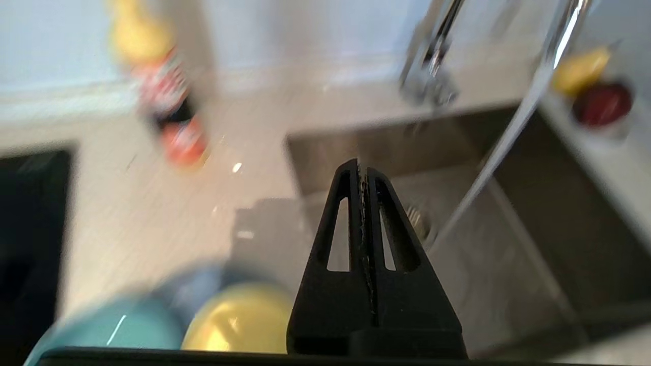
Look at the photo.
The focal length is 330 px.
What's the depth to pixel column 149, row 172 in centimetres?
45.6 centimetres.
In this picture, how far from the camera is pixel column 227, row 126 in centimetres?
The depth is 52.1 centimetres.
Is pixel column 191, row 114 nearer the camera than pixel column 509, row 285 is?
Yes.
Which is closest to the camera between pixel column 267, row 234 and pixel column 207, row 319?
It looks like pixel column 207, row 319 is nearer.
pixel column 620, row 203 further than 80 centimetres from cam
No.
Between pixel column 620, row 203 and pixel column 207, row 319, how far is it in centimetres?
Roughly 62.7 centimetres.
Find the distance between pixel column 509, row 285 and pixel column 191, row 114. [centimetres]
The distance is about 65.2 centimetres.
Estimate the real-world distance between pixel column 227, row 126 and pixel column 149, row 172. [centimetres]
Roughly 13.4 centimetres.
